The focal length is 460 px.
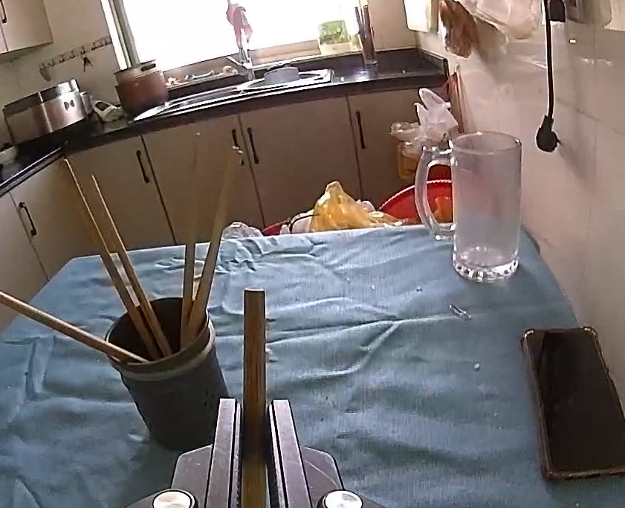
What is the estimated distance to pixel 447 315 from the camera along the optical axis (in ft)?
1.447

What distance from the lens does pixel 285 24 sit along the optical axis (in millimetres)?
1883

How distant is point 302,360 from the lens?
0.412m

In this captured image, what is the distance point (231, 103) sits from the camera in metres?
1.448

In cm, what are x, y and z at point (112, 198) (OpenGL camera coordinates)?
(-76.9, 22.9, -164.7)

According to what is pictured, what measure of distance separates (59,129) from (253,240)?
4.332 feet

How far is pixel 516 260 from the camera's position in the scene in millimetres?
492

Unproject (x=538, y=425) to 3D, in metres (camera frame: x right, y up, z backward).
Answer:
(0.180, -0.125, -0.305)

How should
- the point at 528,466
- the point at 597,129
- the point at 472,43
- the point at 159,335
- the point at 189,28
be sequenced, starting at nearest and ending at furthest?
the point at 528,466, the point at 159,335, the point at 597,129, the point at 472,43, the point at 189,28

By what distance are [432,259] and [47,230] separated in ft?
4.623

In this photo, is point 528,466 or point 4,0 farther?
point 4,0

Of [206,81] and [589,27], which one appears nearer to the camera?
[589,27]

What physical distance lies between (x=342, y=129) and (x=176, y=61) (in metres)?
1.047

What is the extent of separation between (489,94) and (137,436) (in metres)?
0.984

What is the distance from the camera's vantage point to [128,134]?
59.83 inches

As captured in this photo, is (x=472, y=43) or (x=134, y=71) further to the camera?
(x=134, y=71)

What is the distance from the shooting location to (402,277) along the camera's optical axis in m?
0.516

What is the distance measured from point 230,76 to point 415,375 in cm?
180.6

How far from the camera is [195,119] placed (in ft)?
4.854

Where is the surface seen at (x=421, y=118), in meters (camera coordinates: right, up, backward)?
(0.308, 0.376, -1.210)

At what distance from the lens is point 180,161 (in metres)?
1.560

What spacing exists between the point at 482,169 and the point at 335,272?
0.694ft

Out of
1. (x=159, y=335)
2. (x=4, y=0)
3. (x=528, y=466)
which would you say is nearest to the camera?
(x=528, y=466)
